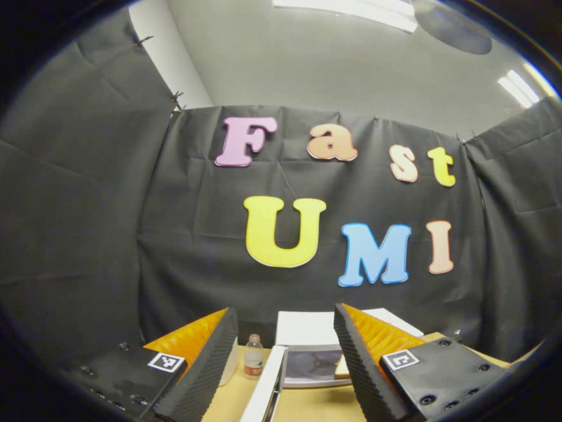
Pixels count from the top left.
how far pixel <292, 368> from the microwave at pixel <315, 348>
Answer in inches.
10.3 inches

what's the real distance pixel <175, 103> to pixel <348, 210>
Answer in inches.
47.6 inches

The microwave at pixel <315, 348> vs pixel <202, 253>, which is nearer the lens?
The microwave at pixel <315, 348>

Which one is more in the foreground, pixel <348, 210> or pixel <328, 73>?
Pixel <348, 210>

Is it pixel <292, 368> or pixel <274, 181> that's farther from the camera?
Pixel <274, 181>

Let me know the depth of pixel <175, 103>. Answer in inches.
38.4 inches

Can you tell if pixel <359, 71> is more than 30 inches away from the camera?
Yes

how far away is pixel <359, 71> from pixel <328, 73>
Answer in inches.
13.5 inches

